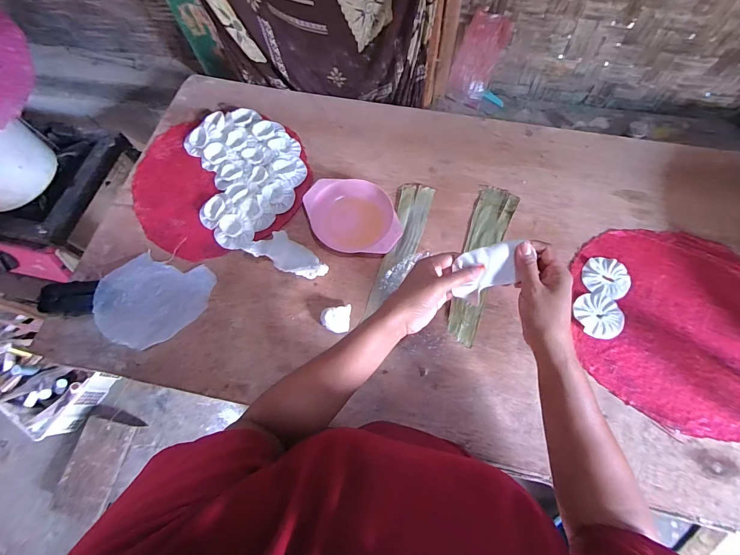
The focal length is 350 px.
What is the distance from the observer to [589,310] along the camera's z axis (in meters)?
0.57

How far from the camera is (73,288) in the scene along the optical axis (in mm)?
603

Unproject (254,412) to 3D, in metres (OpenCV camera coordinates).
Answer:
(-0.130, 0.152, 0.395)

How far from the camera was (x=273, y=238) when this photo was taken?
60.2 centimetres

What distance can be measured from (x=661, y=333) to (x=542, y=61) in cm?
60.9

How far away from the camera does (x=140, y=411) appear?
140.5 cm

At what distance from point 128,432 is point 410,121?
147.6 centimetres

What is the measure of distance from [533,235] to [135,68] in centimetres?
110.1

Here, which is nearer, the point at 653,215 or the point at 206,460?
the point at 206,460

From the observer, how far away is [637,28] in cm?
67.7

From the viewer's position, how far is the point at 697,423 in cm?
50.4

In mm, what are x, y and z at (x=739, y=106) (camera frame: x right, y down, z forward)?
(798, -370, 755)

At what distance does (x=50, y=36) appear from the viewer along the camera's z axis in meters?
0.93

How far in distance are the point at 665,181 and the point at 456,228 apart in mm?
400

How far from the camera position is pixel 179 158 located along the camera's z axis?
70.8cm

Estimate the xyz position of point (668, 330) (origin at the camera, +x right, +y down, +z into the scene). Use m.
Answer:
(0.468, 0.083, 0.549)

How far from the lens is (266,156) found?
27.25 inches

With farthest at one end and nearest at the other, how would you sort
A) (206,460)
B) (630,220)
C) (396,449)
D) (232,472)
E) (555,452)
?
(630,220) → (555,452) → (396,449) → (206,460) → (232,472)

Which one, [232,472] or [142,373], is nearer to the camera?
[232,472]

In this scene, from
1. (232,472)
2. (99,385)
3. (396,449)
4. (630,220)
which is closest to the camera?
(232,472)

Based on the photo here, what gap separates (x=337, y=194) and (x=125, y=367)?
45.0 centimetres

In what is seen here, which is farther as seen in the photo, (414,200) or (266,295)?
(414,200)

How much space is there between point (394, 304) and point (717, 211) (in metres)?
0.64
